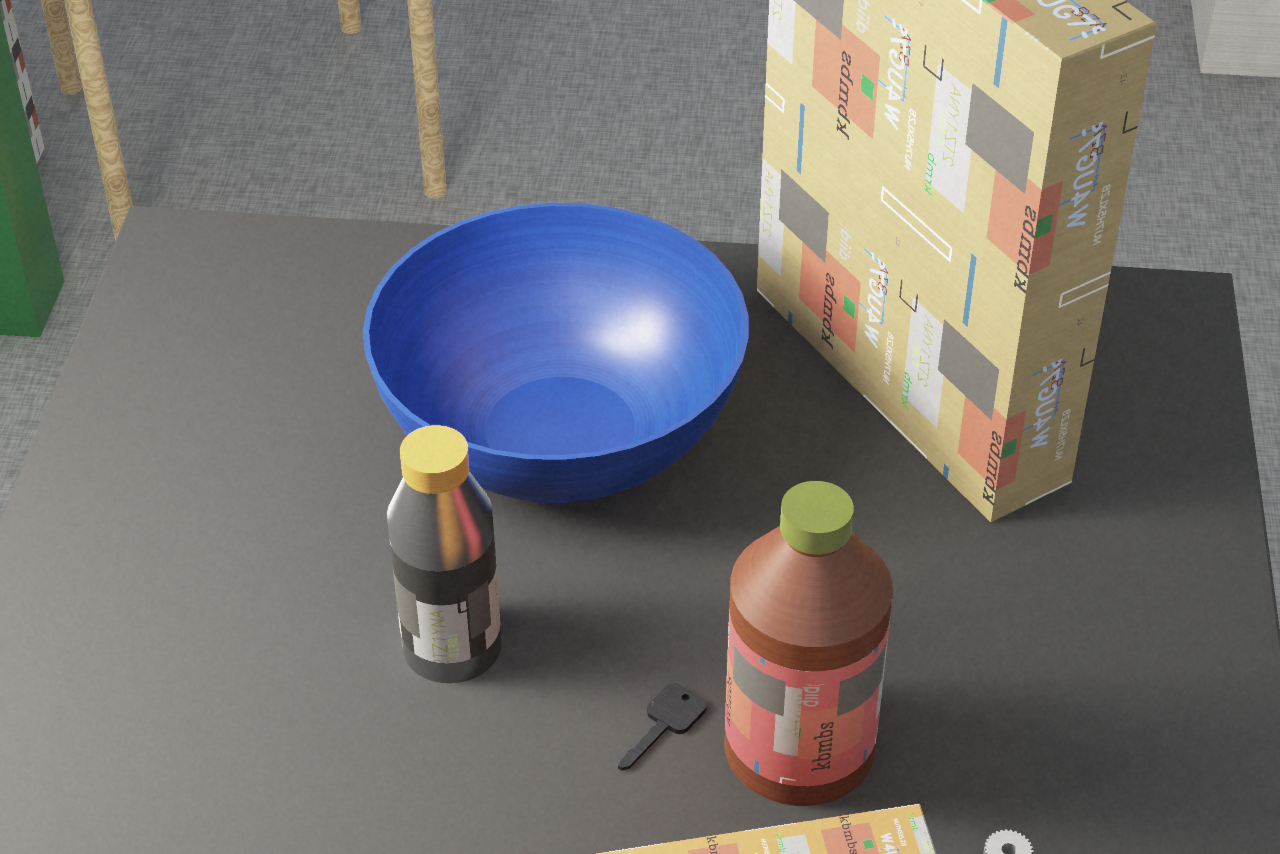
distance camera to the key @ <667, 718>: 1.061 m
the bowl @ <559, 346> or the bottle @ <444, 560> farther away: the bowl
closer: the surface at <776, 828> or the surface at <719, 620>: the surface at <776, 828>
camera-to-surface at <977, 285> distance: 1.080 m
